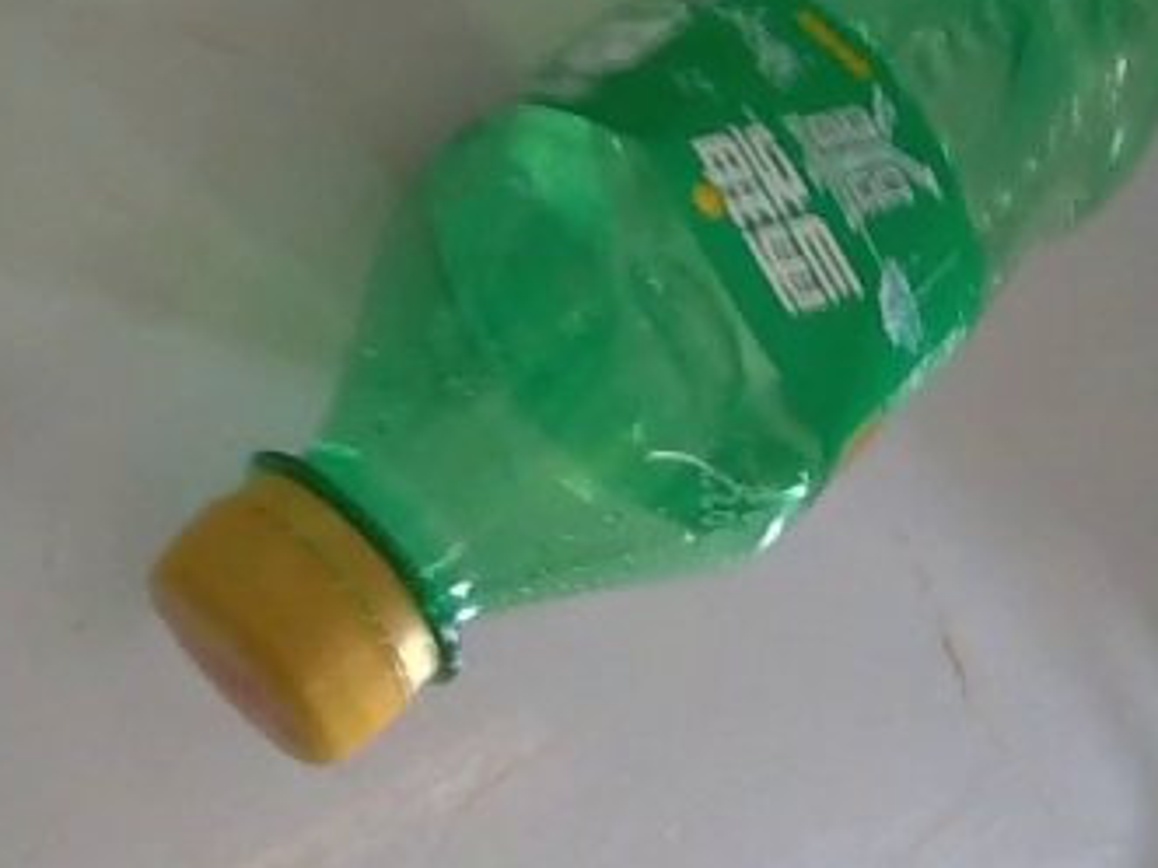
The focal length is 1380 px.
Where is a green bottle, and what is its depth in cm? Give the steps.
Pixel: (725, 330)
Edge pixels: (522, 96), (865, 432)
Size in the image = √((865 - 522)² + (432 - 96)²) = 480 px
Real size ≈ 5.2 cm
Depth = focal length × real size / size in the image = 1380 × 5.2 / 480 = 14.9 cm
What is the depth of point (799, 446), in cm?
14.9
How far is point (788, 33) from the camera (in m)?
0.144
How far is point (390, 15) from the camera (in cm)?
18.0
